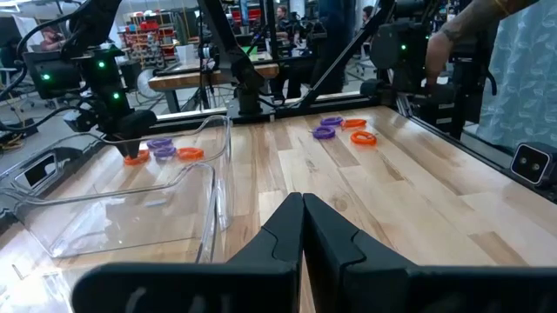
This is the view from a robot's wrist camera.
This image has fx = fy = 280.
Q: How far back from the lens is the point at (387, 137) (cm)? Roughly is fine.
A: ~57 centimetres
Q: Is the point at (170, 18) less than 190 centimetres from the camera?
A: no
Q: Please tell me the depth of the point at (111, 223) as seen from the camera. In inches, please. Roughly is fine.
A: ~15 inches
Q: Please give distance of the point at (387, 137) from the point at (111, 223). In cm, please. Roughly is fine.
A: ~50 centimetres
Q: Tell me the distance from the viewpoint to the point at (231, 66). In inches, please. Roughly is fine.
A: ~26 inches
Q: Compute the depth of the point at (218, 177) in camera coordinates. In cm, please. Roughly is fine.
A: ~47 centimetres
